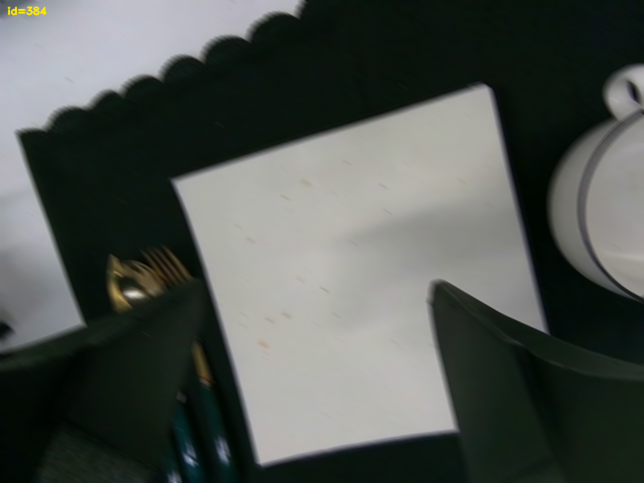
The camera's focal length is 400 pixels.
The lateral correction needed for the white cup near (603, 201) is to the right.
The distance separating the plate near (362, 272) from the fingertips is 120 mm.
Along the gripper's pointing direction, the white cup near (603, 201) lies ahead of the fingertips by 85 mm.
